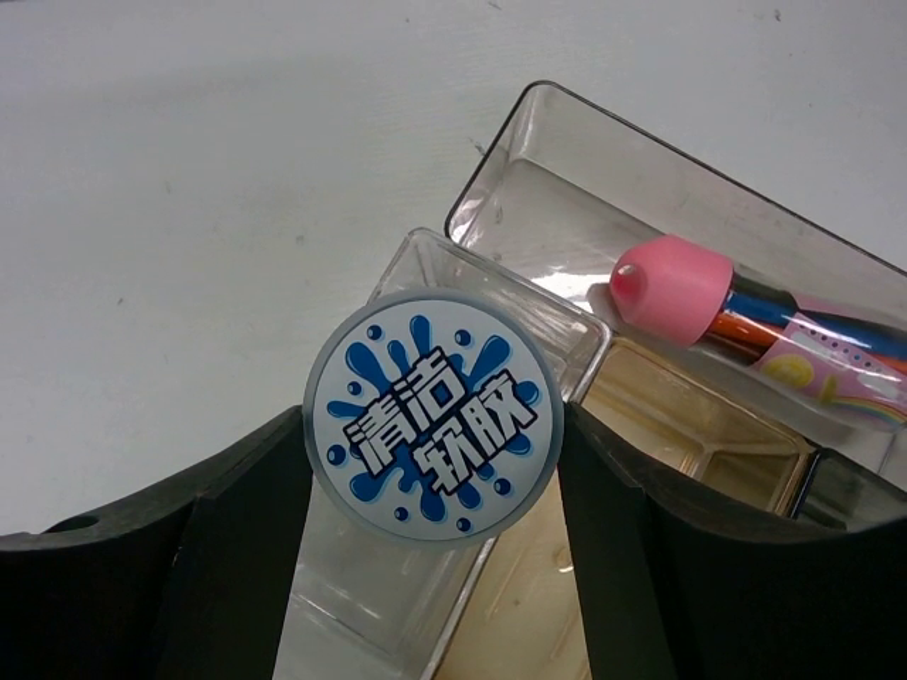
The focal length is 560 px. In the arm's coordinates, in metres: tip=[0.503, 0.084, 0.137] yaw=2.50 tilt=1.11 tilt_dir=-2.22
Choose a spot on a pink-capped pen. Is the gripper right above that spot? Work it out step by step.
Pink-capped pen: at (672, 286)
Where the gripper would land: (436, 416)
Error right in the image ≈ 0.093 m
Error up in the image ≈ 0.057 m
Image right, in the arm's axes = (cos(yaw), sin(yaw)) = (cos(2.50), sin(2.50)) = (-0.801, 0.598)
Image up, in the arm's axes = (-sin(yaw), cos(yaw)) = (-0.598, -0.801)
Move = error right × image right + error up × image up = 0.093 × (-0.801, 0.598) + 0.057 × (-0.598, -0.801) = (-0.109, 0.010) m
New position = tip + move = (0.503, 0.084) + (-0.109, 0.010) = (0.394, 0.094) m
Length of the move = √((-0.109)² + 0.010²) = 0.109 m
Lined up (within 0.02 m)? 0.109 ≥ 0.02, so no
